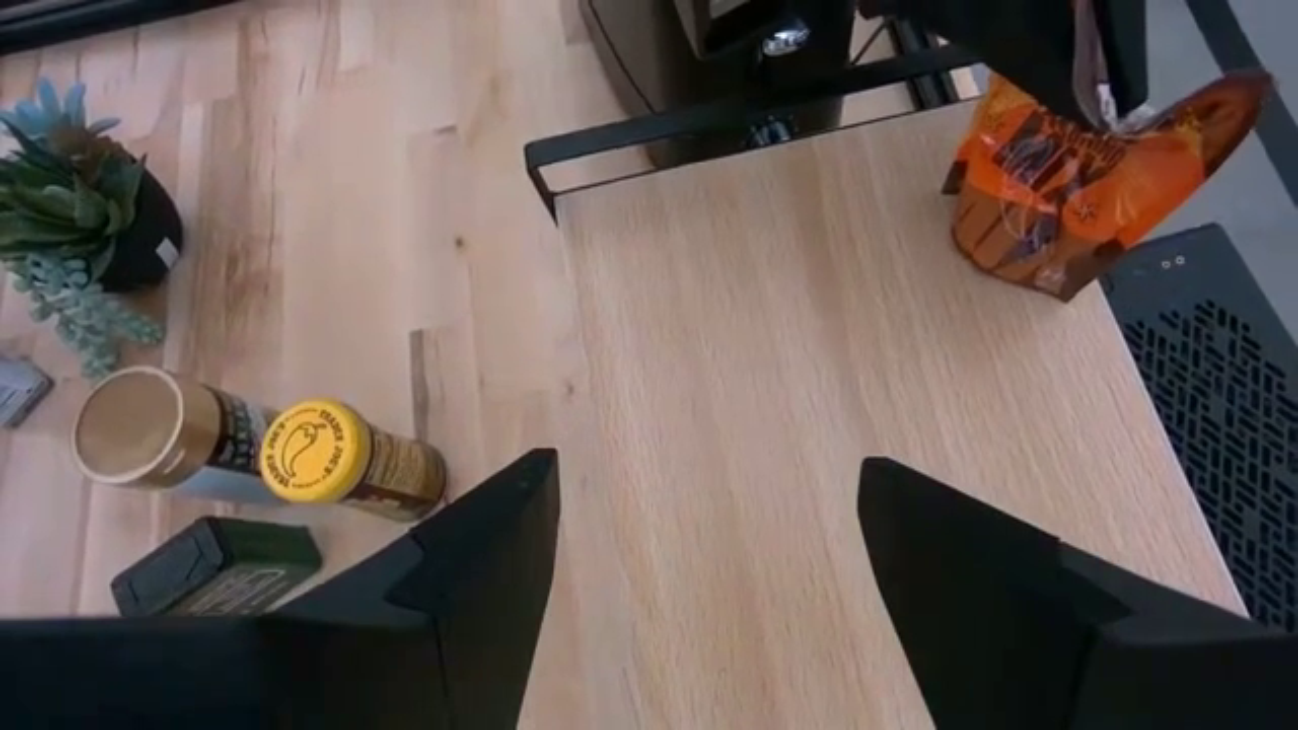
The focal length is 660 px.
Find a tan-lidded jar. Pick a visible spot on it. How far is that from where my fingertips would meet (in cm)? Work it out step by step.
Where the fingertips would meet: pixel (716, 482), depth ≈ 10.9 cm
Tan-lidded jar: pixel (335, 459), depth ≈ 29.8 cm
Forward = object depth − fingertip depth = 29.8 − 10.9 = 18.9 cm
Right of the fingertips ≈ -15.5 cm
Down from the fingertips ≈ 2.2 cm
Straight-line distance = √(forward² + right² + down²) = √(18.9² + (-15.5)² + 2.2²) = 24.5 cm
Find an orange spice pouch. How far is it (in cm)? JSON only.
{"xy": [1069, 189], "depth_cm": 19.5}
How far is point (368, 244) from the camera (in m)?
0.459
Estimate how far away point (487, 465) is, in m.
0.401
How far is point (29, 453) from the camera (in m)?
0.440
